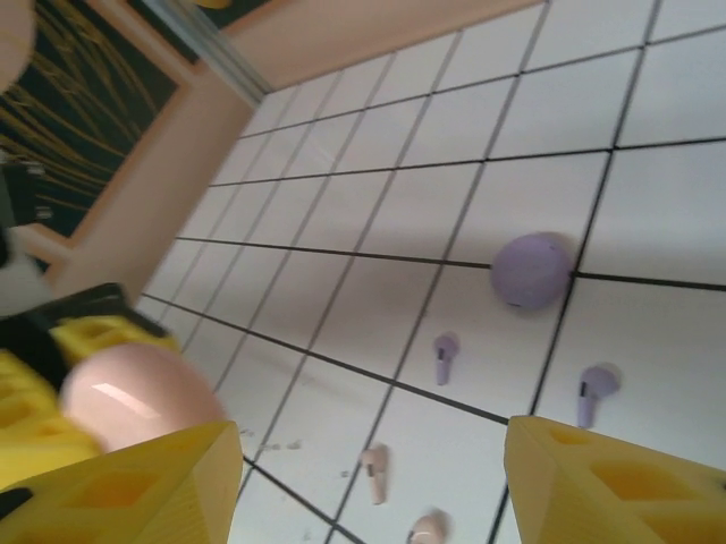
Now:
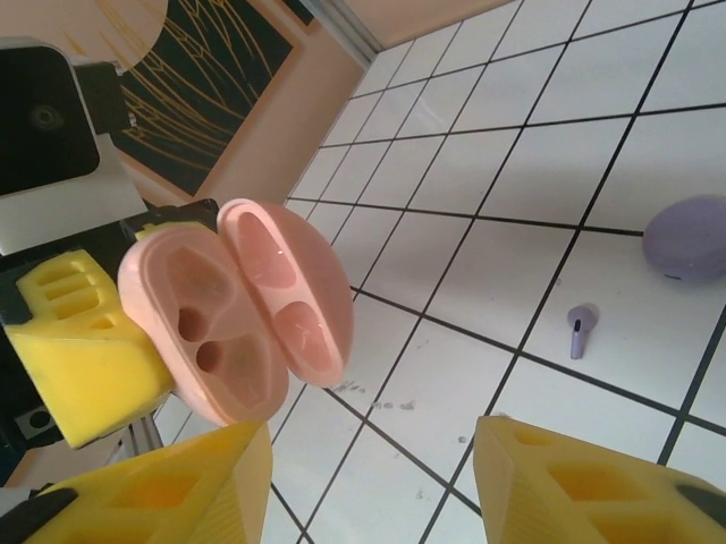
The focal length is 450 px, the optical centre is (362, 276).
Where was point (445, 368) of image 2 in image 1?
[328, 404]
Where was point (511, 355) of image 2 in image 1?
[387, 386]
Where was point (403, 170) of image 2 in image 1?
[289, 209]
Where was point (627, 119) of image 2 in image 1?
[478, 164]
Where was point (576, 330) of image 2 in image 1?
[440, 358]
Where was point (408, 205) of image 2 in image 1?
[294, 244]
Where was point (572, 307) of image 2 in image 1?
[436, 337]
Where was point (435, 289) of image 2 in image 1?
[318, 326]
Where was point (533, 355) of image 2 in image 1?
[406, 384]
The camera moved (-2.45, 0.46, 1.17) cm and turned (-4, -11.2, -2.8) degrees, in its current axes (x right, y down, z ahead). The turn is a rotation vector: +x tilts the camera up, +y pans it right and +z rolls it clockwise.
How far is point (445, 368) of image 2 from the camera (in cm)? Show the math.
Match in image 1: (328, 404)
Lens distortion: small
Corrected for the turn = (328, 404) rotated by (4, 11.2, 2.8) degrees = (411, 371)
Shift in x = 411 - 445 = -34 px
Pixels from centre = 411 - 362 = 49 px
Depth = (focal length * move right - pixels from centre * move ahead) / shift = (450 * (-2.45) - 49 * 1.17) / (-34) = (-1102.5 - 57.33) / (-34) = -1159.83 / (-34) = 34.1 cm
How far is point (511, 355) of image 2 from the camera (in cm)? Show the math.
Match in image 1: (387, 386)
Lens distortion: small
Corrected for the turn = (387, 386) rotated by (4, 11.2, 2.8) degrees = (472, 359)
Shift in x = 472 - 511 = -39 px
Pixels from centre = 472 - 362 = 110 px
Depth = (focal length * move right - pixels from centre * move ahead) / shift = (450 * (-2.45) - 110 * 1.17) / (-39) = (-1102.5 - 128.7) / (-39) = -1231.2 / (-39) = 31.6 cm
